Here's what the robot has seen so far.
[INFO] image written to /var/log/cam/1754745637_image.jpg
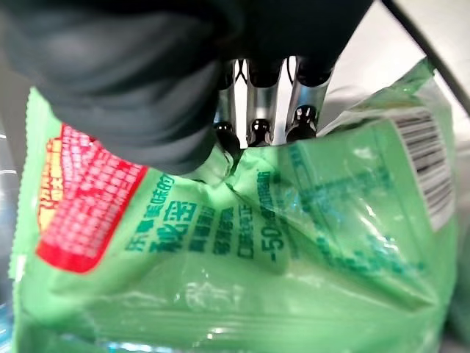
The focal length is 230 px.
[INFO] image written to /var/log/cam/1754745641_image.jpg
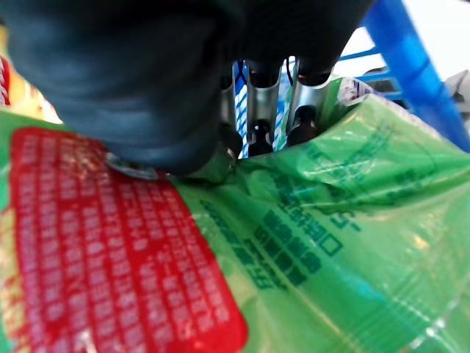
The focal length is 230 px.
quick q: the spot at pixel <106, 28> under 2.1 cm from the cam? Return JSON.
{"value": false}
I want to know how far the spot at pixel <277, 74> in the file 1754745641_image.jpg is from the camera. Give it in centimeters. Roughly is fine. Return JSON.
{"value_cm": 10}
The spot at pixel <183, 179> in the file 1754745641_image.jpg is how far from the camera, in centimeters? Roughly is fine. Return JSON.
{"value_cm": 8}
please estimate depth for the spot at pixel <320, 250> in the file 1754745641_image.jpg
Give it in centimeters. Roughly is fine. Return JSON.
{"value_cm": 7}
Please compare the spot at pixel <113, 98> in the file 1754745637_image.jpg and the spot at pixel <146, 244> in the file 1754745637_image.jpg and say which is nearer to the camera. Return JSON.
{"value": "spot at pixel <113, 98> in the file 1754745637_image.jpg"}
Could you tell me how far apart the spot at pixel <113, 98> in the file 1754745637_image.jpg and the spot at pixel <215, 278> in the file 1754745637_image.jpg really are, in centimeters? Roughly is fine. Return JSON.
{"value_cm": 6}
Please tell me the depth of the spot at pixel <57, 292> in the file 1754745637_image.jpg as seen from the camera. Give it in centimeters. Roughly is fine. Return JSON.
{"value_cm": 7}
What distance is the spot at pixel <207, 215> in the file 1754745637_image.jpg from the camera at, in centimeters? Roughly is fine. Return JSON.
{"value_cm": 9}
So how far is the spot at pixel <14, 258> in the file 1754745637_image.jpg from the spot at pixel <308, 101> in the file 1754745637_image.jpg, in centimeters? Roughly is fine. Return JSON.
{"value_cm": 16}
